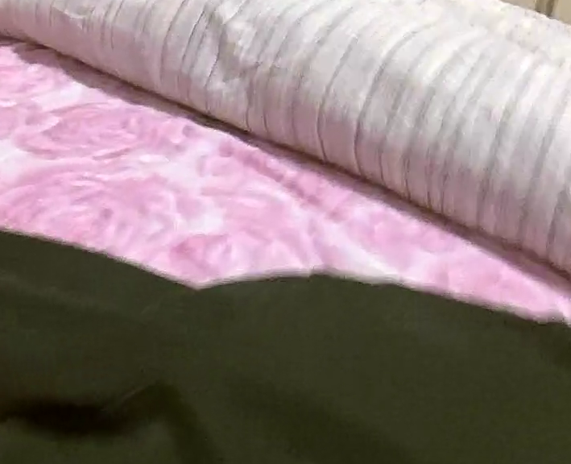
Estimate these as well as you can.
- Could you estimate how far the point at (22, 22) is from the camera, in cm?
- I'd say 51.2 cm.
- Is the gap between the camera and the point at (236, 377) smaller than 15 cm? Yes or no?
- no
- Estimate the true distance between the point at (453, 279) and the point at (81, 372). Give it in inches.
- roughly 7.6 in
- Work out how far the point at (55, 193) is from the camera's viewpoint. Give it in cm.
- The point at (55, 193) sits about 32.3 cm away.
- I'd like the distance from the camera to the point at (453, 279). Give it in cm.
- The camera is 30.1 cm from the point at (453, 279).
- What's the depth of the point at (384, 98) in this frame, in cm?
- 34.6 cm or so.
